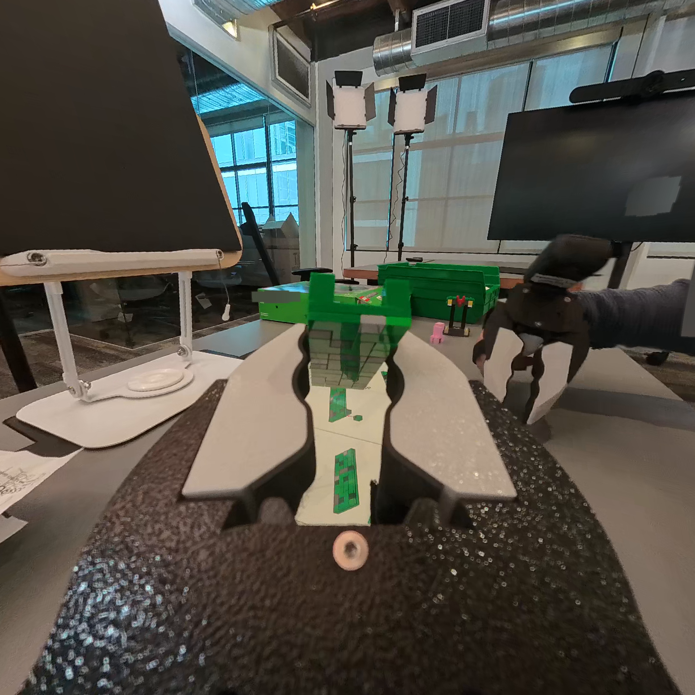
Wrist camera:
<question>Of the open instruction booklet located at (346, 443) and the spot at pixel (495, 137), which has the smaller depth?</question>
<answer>open instruction booklet located at (346, 443)</answer>
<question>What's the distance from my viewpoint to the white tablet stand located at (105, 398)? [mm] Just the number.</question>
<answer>346</answer>
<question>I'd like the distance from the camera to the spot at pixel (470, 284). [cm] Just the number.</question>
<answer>68.7</answer>
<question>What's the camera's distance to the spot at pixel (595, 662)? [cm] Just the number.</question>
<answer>3.9</answer>
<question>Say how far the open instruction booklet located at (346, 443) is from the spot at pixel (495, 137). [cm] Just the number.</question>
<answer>461.7</answer>
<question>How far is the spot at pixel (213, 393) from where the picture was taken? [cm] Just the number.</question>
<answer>8.8</answer>
